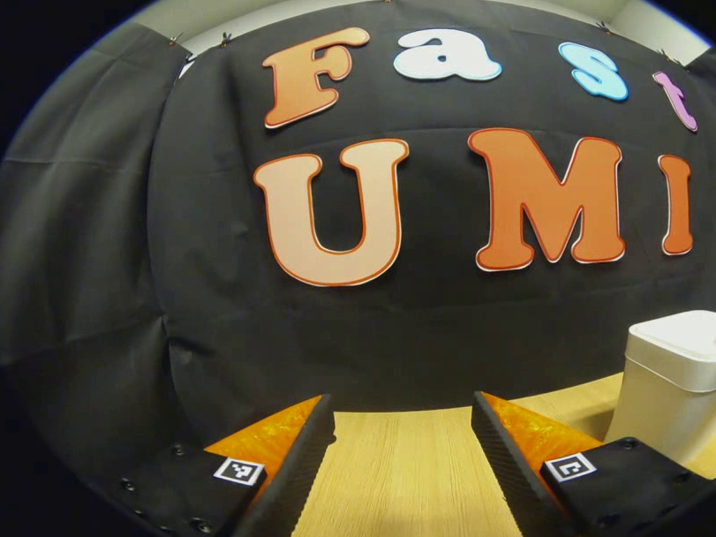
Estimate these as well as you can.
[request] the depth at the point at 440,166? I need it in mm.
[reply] around 440 millimetres
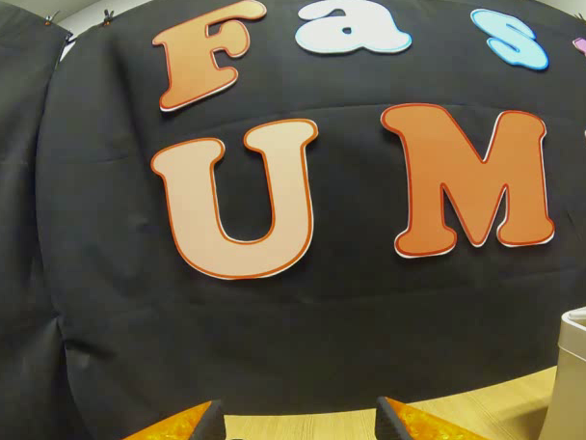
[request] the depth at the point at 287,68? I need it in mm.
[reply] around 507 millimetres
